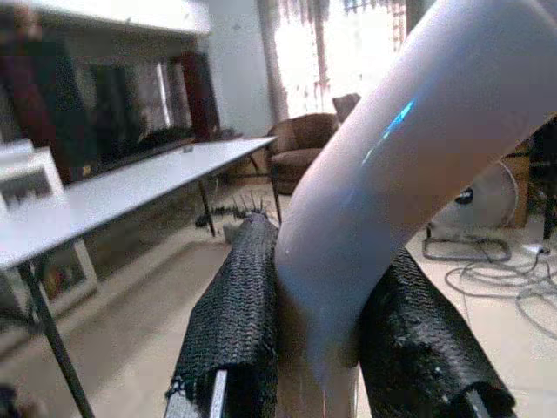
Q: how far is it the surface at (256, 277) to the surface at (317, 187)
Options: 39 mm | 21 mm
A: 21 mm
Q: depth from camera for the surface at (516, 69)
Options: 142 mm | 68 mm | 98 mm | 206 mm
A: 68 mm
Q: Could you work out the distance between the surface at (363, 135) and the surface at (394, 245)?
Options: 20 mm | 5 mm | 43 mm | 10 mm
A: 20 mm
Q: Quick one: depth of the surface at (317, 187)?
Options: 66 mm | 249 mm | 128 mm | 34 mm
A: 66 mm
Q: Distance, the surface at (335, 264) to the surface at (321, 386)?
Options: 70 mm | 32 mm | 153 mm
A: 32 mm
Q: What's the depth to the surface at (363, 135)?
Options: 62 mm | 152 mm | 40 mm | 97 mm
A: 62 mm
Q: Less than 170 mm between the lens and the surface at (256, 277)?
Options: Yes | No
A: Yes
